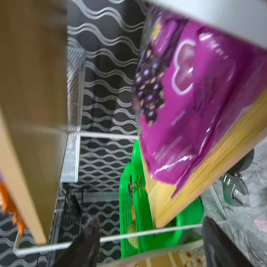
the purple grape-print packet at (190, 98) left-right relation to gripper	right
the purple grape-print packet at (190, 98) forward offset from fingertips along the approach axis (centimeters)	7.2
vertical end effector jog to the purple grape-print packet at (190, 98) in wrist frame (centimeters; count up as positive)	+5.5
